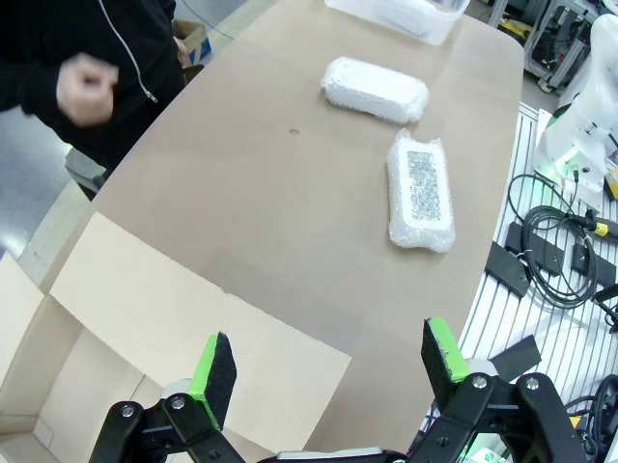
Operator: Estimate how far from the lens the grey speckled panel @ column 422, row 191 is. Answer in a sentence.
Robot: The grey speckled panel @ column 422, row 191 is at a depth of 46cm.
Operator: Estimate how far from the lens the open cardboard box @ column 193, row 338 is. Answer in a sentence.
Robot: The open cardboard box @ column 193, row 338 is at a depth of 33cm.
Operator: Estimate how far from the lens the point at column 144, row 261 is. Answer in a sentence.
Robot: The point at column 144, row 261 is at a depth of 35cm.
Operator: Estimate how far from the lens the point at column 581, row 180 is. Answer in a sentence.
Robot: The point at column 581, row 180 is at a depth of 69cm.
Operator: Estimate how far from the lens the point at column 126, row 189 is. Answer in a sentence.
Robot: The point at column 126, row 189 is at a depth of 50cm.
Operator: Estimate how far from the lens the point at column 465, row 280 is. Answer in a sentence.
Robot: The point at column 465, row 280 is at a depth of 48cm.
